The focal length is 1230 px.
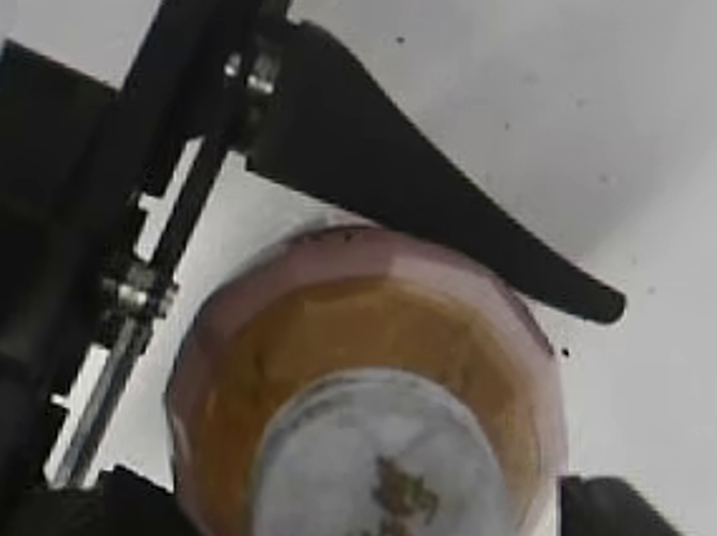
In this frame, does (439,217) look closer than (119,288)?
No

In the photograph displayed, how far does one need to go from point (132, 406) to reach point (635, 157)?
0.158 m

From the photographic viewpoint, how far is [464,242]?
7.66 inches

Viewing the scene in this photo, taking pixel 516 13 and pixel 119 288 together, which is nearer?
pixel 119 288

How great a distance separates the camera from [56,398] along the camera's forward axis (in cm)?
18.6

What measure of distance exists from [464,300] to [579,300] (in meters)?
0.033

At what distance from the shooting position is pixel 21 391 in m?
0.168

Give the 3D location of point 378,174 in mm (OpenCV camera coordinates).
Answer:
(3, -14, 188)

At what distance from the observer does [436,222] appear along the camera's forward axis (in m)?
0.193

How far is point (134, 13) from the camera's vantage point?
34.0cm

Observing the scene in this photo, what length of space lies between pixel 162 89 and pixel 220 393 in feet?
0.149

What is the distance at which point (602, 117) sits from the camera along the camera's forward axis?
13.53 inches

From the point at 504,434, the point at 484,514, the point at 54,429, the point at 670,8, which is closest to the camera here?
the point at 484,514

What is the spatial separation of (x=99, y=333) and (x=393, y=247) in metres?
0.046

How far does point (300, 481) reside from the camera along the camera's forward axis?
0.425 ft

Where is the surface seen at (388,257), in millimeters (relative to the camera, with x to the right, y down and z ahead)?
(4, -1, 180)

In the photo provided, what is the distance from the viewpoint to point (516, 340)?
18.1cm

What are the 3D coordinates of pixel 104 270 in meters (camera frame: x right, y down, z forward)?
(-0.035, 0.000, 0.170)

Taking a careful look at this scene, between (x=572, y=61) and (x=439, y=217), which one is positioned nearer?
(x=439, y=217)

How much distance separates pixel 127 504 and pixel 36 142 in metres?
0.068

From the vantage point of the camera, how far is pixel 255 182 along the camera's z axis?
340mm

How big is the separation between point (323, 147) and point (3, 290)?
0.053m

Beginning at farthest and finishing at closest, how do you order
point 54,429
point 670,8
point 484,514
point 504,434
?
1. point 670,8
2. point 54,429
3. point 504,434
4. point 484,514
